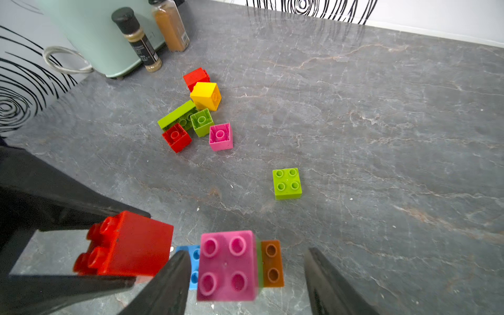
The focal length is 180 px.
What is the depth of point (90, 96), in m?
0.402
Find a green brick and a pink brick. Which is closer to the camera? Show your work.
Green brick: at (286, 177), depth ≈ 21.8 cm
Pink brick: at (228, 281), depth ≈ 9.2 cm
Depths: 9.2 < 21.8
Closer to the camera: pink brick
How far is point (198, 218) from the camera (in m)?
0.232
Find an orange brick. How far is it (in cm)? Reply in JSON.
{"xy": [270, 246], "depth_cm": 12.2}
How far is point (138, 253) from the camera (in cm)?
10.6
